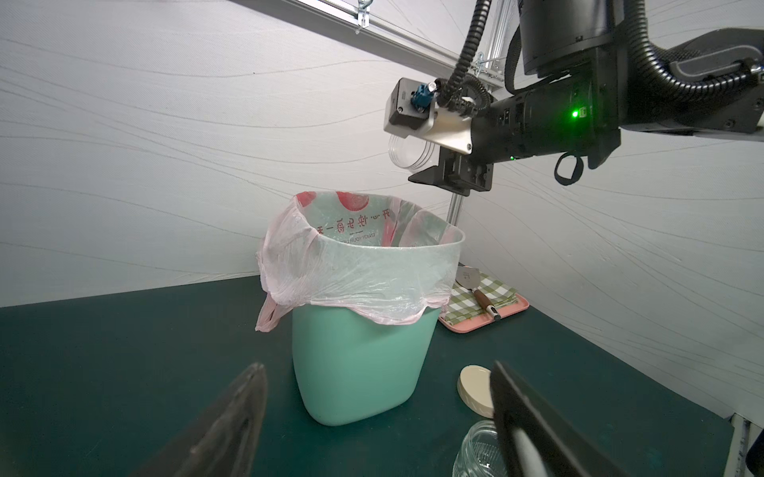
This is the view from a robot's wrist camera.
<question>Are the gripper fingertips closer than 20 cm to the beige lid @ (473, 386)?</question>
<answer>no</answer>
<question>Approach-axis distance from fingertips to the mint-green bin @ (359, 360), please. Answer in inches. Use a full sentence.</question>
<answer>For the fingertips to be even with the mint-green bin @ (359, 360), the arm must advance 6.1 in.</answer>
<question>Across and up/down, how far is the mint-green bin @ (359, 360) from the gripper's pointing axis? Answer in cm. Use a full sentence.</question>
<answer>To center the mint-green bin @ (359, 360) on the tool axis, the gripper moves 2.2 cm left and 18.4 cm down.</answer>
